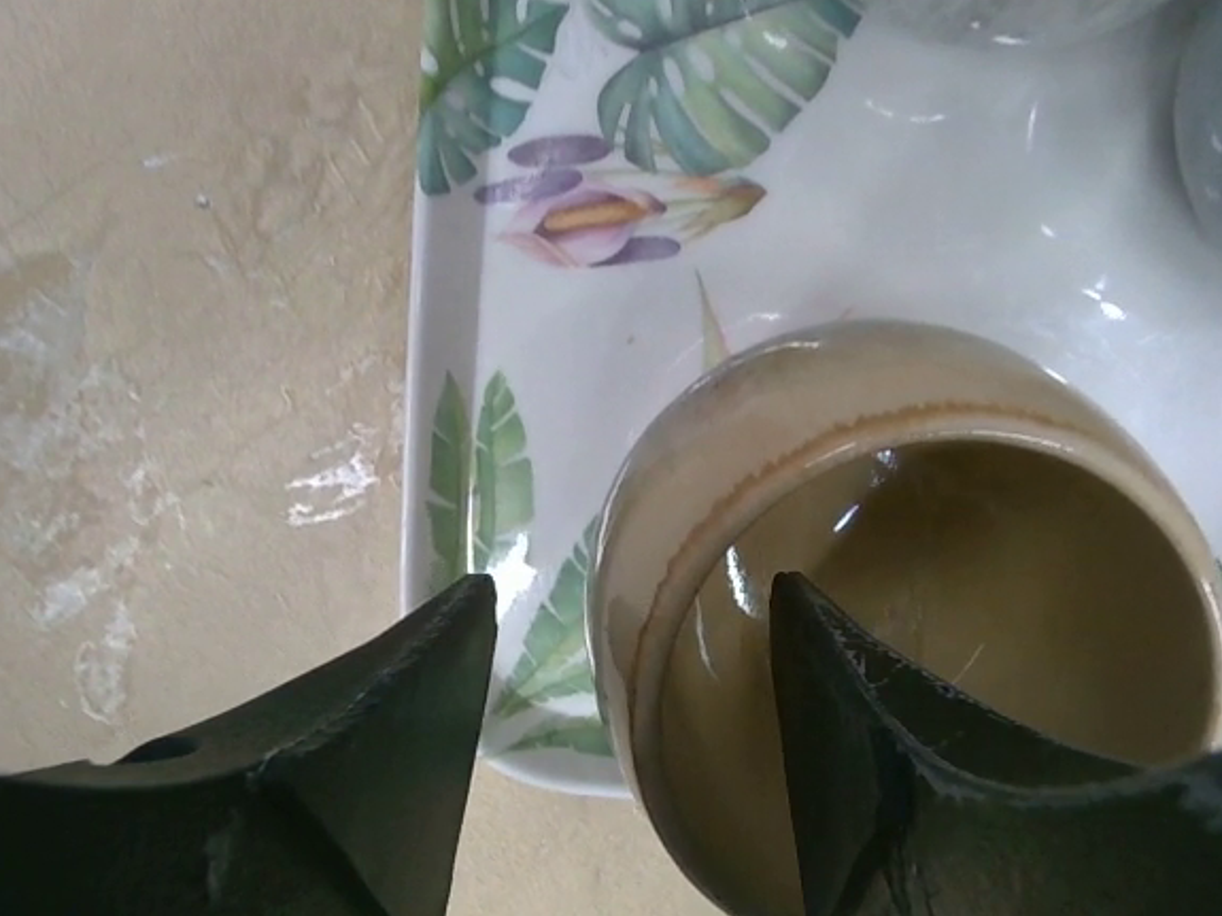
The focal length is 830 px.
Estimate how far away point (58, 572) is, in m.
0.202
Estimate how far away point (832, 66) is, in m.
0.181
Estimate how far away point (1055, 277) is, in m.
0.190
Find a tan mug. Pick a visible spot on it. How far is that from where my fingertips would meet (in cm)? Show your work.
Where the fingertips would meet: at (632, 590), depth ~ 14.8 cm
Tan mug: at (1033, 570), depth ~ 15.6 cm
Forward = object depth - fingertip depth = 15.6 - 14.8 = 0.8 cm
Right of the fingertips ~ 7.5 cm
Down from the fingertips ~ -0.2 cm
Distance = sqrt(forward**2 + right**2 + down**2) = sqrt(0.8**2 + 7.5**2 + (-0.2)**2) = 7.5 cm
